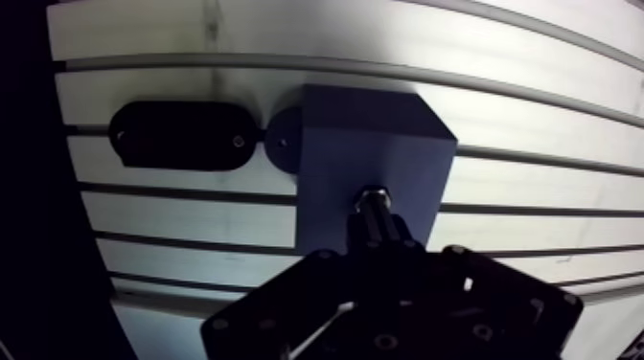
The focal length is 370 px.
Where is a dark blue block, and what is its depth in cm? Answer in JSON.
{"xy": [379, 142], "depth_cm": 16.6}
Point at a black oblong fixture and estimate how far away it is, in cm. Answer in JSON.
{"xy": [182, 135], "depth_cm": 22.5}
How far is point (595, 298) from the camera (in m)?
0.346
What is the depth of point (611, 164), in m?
0.258
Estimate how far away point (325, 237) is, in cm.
19.3
